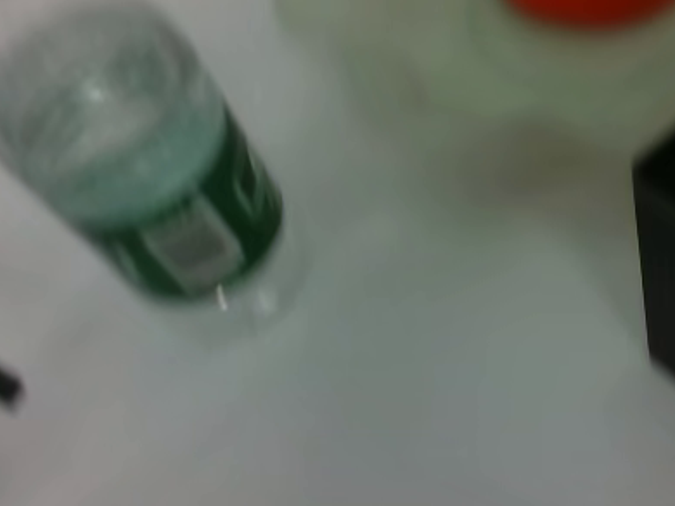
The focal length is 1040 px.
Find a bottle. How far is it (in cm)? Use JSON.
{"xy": [90, 96], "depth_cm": 27.0}
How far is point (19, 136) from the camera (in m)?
0.27
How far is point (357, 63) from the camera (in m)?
0.42
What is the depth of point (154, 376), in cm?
36.0
